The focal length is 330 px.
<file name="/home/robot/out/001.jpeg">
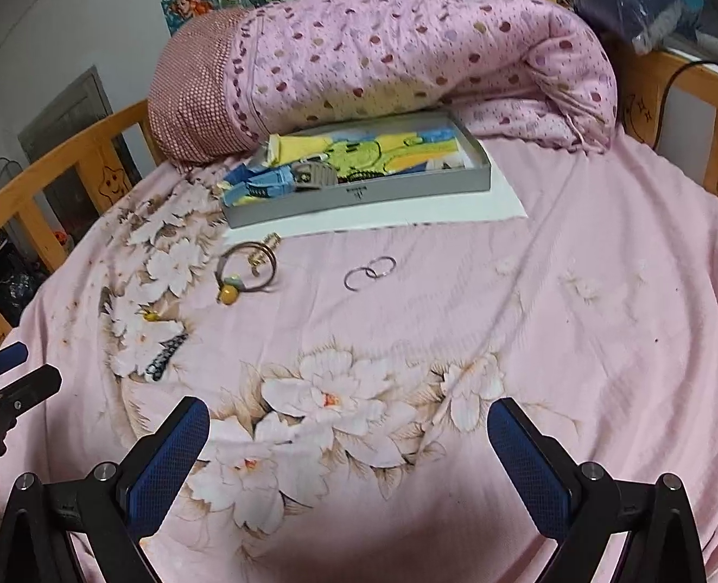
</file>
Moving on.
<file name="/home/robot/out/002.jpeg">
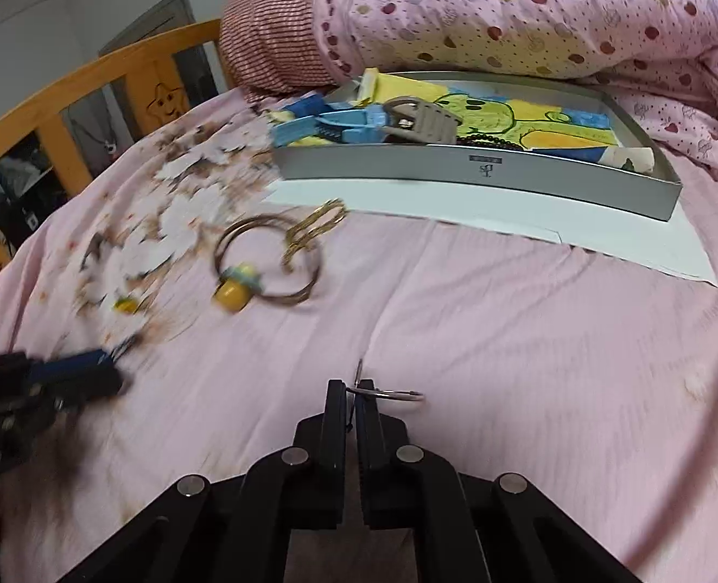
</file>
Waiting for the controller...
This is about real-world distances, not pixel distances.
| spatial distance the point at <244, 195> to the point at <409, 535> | 0.282 m |
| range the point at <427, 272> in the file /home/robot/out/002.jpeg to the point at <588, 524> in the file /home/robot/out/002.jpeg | 0.146 m |
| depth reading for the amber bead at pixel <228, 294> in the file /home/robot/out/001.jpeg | 0.306 m |
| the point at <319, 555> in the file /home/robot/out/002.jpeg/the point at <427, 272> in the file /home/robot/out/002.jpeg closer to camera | the point at <319, 555> in the file /home/robot/out/002.jpeg |
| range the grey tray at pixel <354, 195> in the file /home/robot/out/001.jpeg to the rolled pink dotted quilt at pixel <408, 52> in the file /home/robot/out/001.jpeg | 0.266 m |
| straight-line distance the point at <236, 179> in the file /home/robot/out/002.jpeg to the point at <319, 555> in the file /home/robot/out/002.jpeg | 0.319 m |
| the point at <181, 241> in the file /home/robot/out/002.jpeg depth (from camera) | 0.248 m |
